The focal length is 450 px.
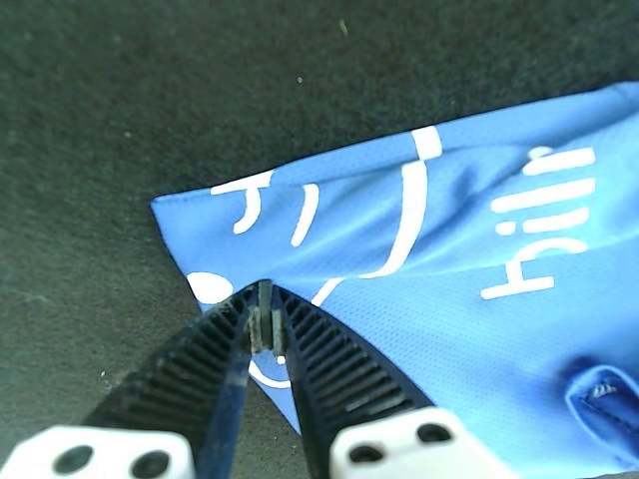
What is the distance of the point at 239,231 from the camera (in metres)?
0.132

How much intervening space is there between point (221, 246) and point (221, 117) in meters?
0.038

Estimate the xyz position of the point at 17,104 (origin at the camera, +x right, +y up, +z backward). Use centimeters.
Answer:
(-7.2, 3.2, -11.2)

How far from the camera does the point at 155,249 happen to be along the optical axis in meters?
0.134

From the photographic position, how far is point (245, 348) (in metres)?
0.109

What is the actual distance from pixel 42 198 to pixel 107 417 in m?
0.072

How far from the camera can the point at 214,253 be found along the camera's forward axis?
0.133 m

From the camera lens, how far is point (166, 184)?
0.124m

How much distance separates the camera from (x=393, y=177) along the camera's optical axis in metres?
0.127

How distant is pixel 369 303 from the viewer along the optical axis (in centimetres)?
14.9

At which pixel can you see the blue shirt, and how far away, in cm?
(449, 250), 13.9 cm

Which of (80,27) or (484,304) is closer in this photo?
(80,27)

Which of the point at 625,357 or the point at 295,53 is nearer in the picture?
the point at 295,53

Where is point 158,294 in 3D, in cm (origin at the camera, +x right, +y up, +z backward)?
(-4.7, -1.9, -14.2)

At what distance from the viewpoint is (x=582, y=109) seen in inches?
4.83

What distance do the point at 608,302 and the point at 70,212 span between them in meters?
0.175

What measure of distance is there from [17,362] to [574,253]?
7.33 inches
